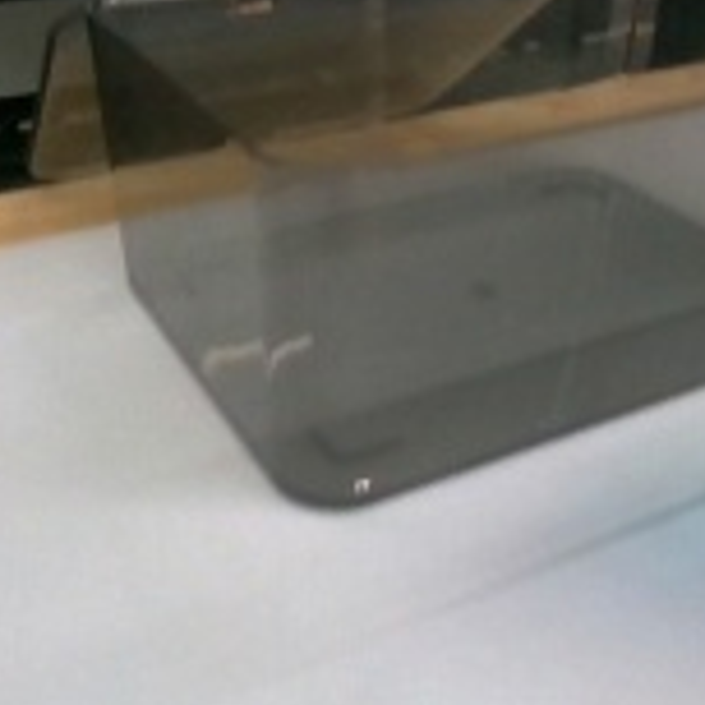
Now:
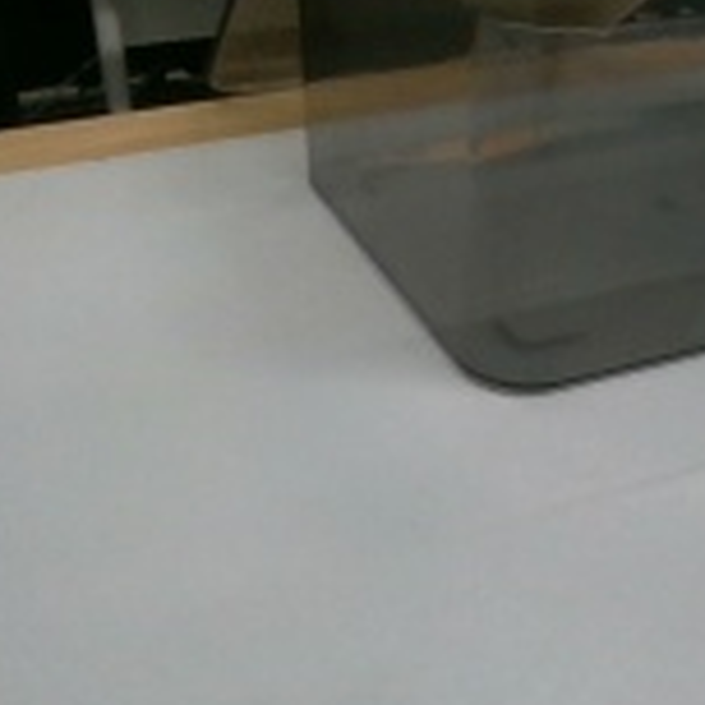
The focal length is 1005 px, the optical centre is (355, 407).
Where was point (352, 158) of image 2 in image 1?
[169, 257]
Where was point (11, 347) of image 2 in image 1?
out of view
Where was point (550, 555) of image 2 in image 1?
[366, 692]
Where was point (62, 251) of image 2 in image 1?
out of view
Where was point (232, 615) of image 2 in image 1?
out of view
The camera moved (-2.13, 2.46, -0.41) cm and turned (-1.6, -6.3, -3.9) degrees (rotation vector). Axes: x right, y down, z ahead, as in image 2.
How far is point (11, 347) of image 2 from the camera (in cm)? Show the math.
In image 1: out of view, so can't triangulate
Estimated depth ≈ 29.5 cm
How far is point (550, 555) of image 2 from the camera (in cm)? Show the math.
In image 1: (366, 692)
Lens distortion: small
Without the rotation = (366, 692) rotated by (1.6, 6.3, 3.9) degrees = (458, 667)
Shift in y = 667 − 555 = 112 px
Pixels from centre = 667 − 407 = 260 px
Depth = (focal length × move down − pixels from centre × move ahead) / shift = (1005 × 2.46 − 260 × (-0.41)) / 112 = (2472.3 − (-106.6)) / 112 = 2578.9 / 112 = 23.0 cm
